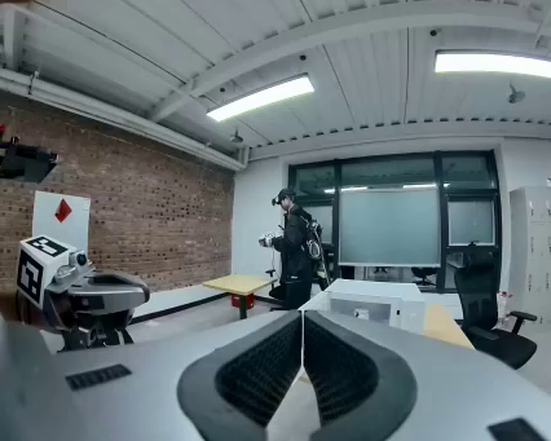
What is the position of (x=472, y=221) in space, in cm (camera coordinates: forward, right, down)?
(220.9, 312.6, 7.0)

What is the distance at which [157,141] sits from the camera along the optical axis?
2686 millimetres

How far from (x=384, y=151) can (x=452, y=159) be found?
3.998ft

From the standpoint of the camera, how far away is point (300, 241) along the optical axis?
192.2cm

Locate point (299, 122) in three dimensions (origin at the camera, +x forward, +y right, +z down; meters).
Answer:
(2.817, 0.342, -1.530)

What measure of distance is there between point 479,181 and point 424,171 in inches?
38.91

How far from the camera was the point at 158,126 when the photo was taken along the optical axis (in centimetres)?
231.7

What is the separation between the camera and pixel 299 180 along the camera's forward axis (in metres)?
3.816

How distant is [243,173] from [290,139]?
1237 mm

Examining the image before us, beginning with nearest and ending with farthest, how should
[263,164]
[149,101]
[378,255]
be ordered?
1. [149,101]
2. [378,255]
3. [263,164]

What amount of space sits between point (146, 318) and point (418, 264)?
13.903 ft

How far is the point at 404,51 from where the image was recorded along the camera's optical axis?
1226mm

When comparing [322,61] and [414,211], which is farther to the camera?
[414,211]

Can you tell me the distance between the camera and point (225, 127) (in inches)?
120.25

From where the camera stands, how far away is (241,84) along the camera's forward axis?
2.038 metres

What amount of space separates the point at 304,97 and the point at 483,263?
2647 millimetres

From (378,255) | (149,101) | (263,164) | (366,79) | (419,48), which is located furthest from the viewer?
(263,164)

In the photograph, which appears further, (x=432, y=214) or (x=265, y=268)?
(x=265, y=268)

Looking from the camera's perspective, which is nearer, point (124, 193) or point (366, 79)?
point (366, 79)

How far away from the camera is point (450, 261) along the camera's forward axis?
234.5 cm

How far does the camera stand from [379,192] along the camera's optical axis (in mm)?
3019

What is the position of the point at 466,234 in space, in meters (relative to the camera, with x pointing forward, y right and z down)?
(2.258, 3.008, 0.279)

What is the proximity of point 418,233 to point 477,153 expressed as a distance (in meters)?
1.836
